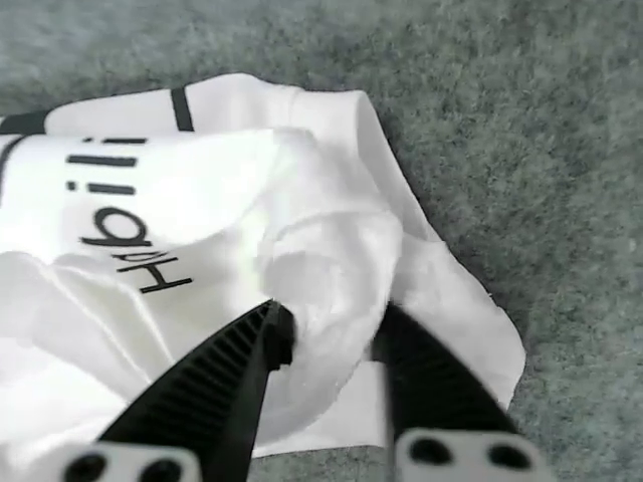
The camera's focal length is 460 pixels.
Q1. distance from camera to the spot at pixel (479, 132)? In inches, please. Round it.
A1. 6 inches

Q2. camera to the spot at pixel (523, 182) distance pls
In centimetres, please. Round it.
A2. 15 centimetres

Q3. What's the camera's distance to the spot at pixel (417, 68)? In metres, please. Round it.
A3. 0.14 metres

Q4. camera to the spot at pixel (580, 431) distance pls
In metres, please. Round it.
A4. 0.19 metres

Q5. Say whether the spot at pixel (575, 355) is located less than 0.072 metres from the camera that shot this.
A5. no

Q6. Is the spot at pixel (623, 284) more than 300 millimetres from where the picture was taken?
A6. no

